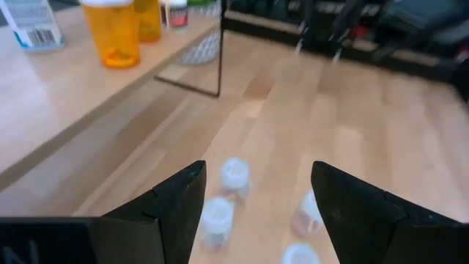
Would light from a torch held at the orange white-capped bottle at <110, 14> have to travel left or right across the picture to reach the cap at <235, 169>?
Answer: right
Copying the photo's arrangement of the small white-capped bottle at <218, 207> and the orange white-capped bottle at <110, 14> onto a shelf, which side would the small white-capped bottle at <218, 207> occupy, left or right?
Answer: right
